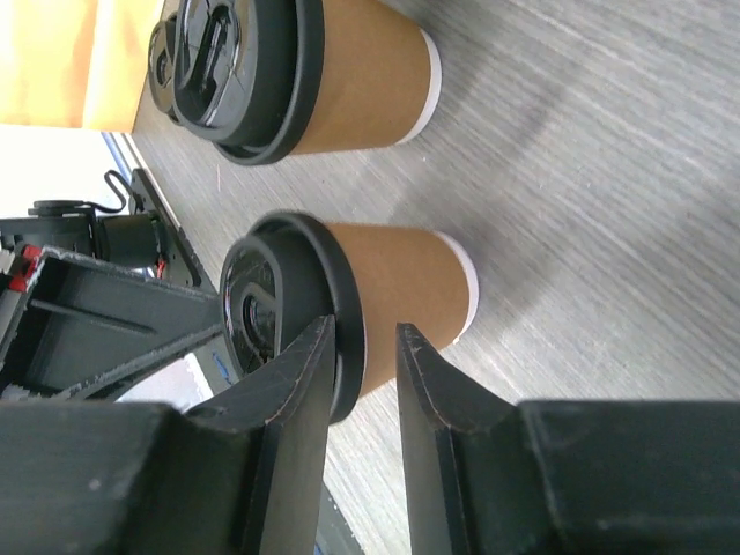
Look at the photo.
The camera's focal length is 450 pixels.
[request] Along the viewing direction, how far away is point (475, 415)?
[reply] 2.9 in
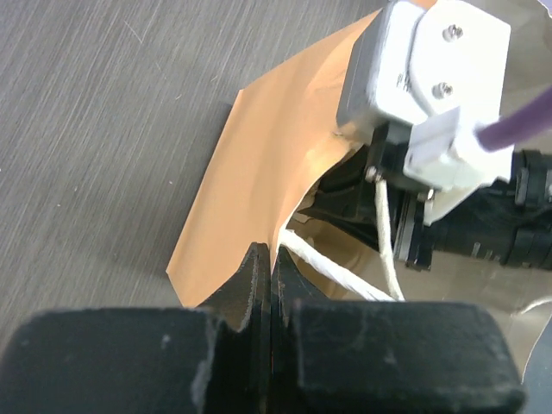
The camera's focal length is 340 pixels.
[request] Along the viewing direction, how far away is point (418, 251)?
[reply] 5.9 in
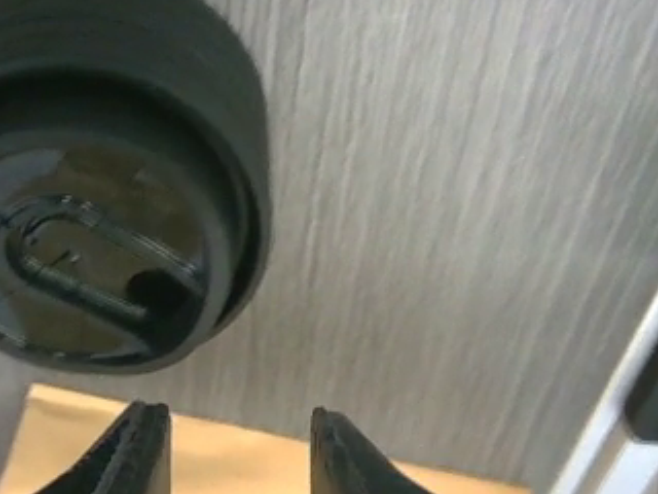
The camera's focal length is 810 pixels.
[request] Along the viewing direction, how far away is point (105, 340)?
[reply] 7.6 in
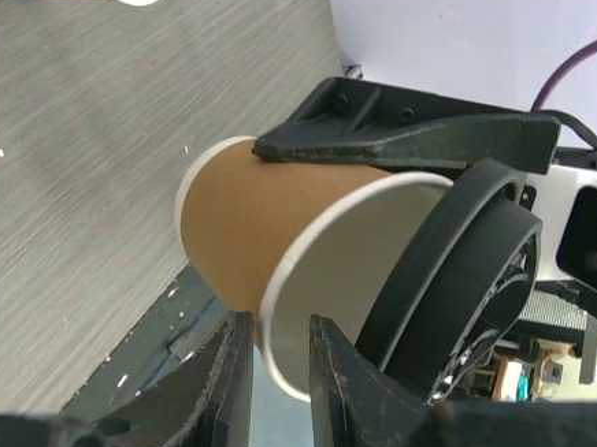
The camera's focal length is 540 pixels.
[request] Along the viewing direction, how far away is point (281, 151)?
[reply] 7.2 in
